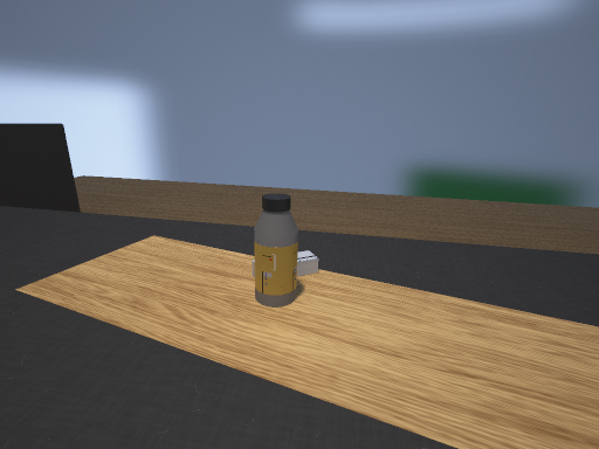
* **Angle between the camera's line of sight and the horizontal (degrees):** 18
